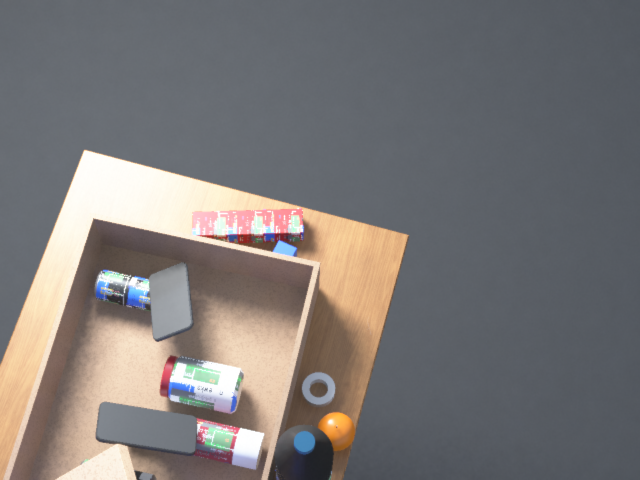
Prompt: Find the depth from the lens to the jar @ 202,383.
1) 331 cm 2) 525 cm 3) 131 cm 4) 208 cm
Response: 4

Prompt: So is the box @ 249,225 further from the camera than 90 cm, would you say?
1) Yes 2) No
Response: 1

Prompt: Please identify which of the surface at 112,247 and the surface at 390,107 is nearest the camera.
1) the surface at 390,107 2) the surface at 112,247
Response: 2

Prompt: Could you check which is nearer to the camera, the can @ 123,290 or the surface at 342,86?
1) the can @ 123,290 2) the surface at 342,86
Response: 1

